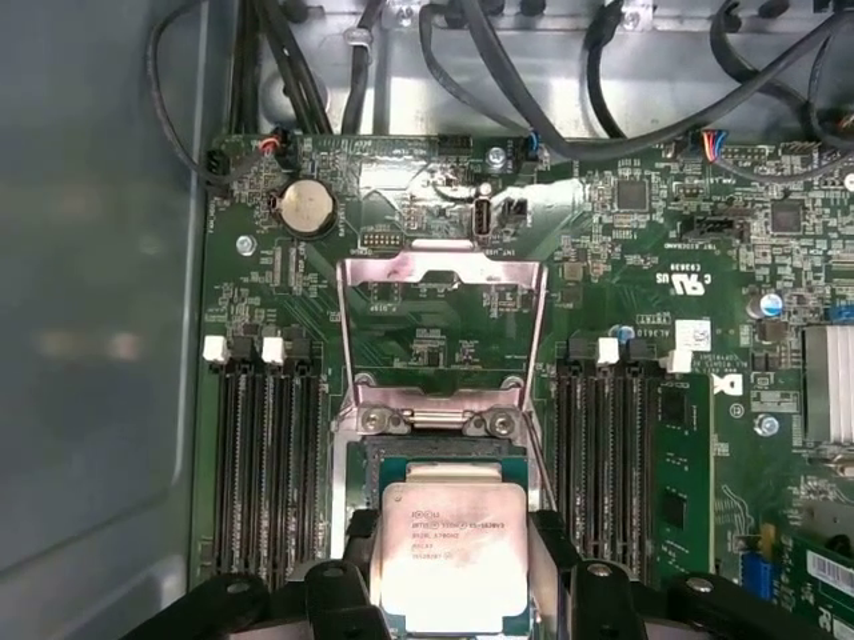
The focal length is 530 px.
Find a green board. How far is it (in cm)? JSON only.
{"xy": [609, 226], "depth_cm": 19.9}
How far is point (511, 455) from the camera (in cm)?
16.3
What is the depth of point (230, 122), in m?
0.217
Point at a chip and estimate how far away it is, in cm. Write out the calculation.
Location: (787, 212)
Edge pixels: (785, 232), (787, 198)
Size in pixels = sqrt((787 - 785)**2 + (232 - 198)**2) = 34 px
True size ~ 1.3 cm
Distance = focal length * true size / size in pixels = 530 * 1.3 / 34 = 20.3 cm
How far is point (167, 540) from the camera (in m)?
0.183
